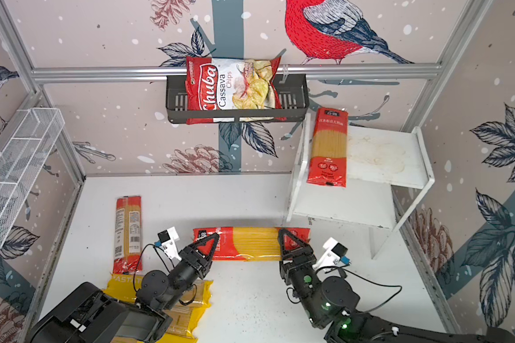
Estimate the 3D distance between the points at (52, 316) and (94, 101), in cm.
76.8
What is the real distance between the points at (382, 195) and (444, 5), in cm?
52.0
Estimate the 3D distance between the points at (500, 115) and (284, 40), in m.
0.558
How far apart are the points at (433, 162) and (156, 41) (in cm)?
90.7
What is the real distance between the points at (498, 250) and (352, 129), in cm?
45.1
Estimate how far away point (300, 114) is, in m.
0.913
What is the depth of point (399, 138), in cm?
85.8
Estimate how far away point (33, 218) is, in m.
0.991
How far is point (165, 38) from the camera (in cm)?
90.2
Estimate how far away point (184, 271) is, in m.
0.734
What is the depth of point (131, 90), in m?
1.022
